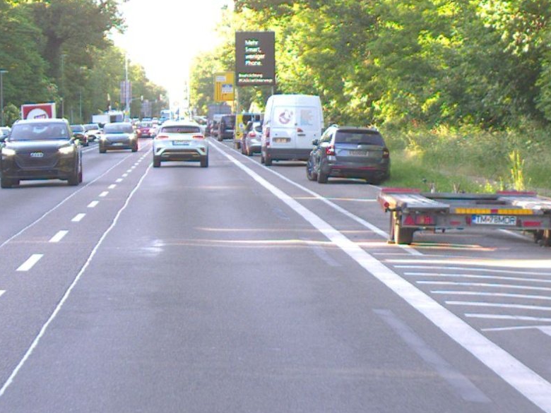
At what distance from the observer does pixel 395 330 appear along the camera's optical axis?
17.9 meters

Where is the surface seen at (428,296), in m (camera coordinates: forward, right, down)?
(21.51, 1.36, 0.79)

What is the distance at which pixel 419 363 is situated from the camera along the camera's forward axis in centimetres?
1545

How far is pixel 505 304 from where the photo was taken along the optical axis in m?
20.5

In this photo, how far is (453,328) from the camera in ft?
59.6

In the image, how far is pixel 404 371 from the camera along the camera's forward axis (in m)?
15.0

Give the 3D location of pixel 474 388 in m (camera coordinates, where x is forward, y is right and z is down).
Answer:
(14.12, 1.15, 1.05)

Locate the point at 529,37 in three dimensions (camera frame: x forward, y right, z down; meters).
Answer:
(65.92, 6.91, -4.56)

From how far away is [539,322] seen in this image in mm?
18894

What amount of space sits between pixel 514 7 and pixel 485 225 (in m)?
37.4

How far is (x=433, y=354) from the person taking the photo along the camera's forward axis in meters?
16.0

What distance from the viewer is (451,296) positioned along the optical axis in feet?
70.1

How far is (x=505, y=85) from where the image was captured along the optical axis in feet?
262
